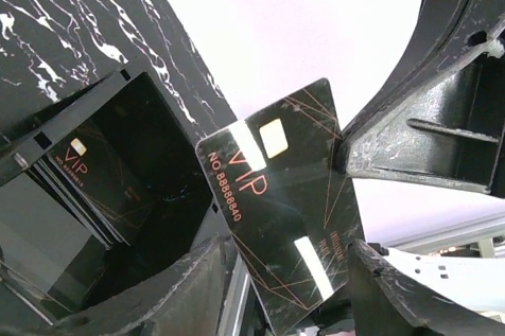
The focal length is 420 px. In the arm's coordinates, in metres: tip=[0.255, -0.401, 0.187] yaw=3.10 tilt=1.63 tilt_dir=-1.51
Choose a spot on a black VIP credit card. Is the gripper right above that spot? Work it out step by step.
Black VIP credit card: at (291, 208)
Going straight down, the gripper lands at: (283, 249)
Error right in the picture: about -0.009 m
Error up in the picture: about 0.010 m
Picture right, in the arm's axes = (cos(yaw), sin(yaw)) = (cos(3.10), sin(3.10)) = (-0.999, 0.042)
Picture up, in the arm's axes = (-sin(yaw), cos(yaw)) = (-0.042, -0.999)
Move = error right * picture right + error up * picture up = -0.009 * (-0.999, 0.042) + 0.010 * (-0.042, -0.999) = (0.009, -0.010) m
Target = tip + move = (0.255, -0.401) + (0.009, -0.010) = (0.264, -0.411) m
Length of the move = sqrt(0.009^2 + (-0.010)^2) = 0.013 m
Lined up (within 0.02 m)? 0.013 < 0.02, so yes
